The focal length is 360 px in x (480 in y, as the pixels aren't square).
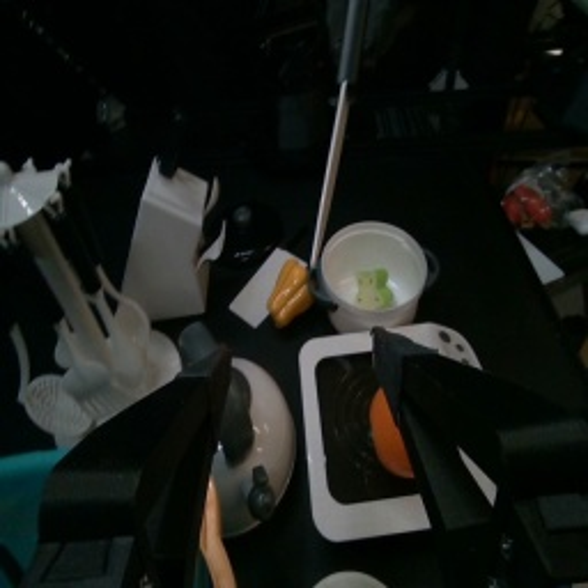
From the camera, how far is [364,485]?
30.9 centimetres

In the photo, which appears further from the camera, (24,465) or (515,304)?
(515,304)

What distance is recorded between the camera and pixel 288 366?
439 mm

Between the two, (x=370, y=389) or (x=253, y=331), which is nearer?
(x=370, y=389)

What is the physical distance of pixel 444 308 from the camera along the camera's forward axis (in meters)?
0.47

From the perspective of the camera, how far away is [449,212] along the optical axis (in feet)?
1.95

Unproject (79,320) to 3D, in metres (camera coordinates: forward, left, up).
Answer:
(0.319, 0.193, -0.014)

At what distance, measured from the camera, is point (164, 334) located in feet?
1.58

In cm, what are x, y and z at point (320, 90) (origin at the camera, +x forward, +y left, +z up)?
(68.2, -4.9, 29.9)

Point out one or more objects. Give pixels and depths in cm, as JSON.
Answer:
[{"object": "holder", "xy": [171, 233], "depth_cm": 43.1}]

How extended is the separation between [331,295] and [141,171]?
0.52 m

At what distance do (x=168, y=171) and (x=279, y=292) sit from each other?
172mm

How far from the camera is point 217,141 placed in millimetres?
782

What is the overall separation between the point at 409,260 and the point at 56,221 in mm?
387

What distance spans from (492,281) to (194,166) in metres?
0.58

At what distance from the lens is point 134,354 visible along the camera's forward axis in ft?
1.23

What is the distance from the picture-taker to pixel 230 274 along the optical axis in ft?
1.78

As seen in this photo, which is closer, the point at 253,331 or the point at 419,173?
the point at 253,331
